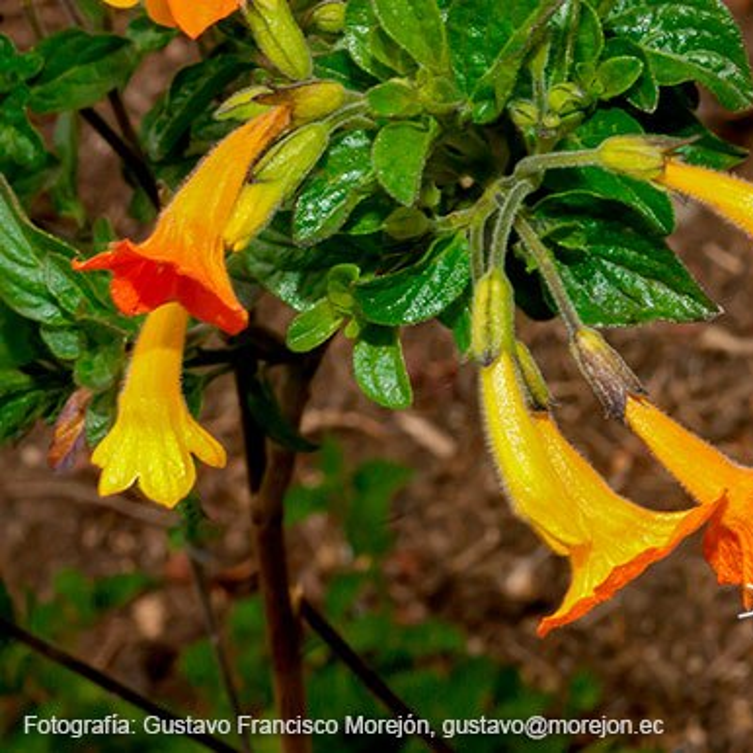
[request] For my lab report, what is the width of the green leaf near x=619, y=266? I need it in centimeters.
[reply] 1.5 centimeters
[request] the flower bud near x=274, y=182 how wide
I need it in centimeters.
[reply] 0.5 centimeters
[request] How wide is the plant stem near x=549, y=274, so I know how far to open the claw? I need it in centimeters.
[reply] 0.2 centimeters
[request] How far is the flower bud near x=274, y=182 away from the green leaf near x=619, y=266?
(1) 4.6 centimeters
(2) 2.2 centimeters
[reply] (1)
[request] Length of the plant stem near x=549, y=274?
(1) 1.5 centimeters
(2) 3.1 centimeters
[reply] (1)
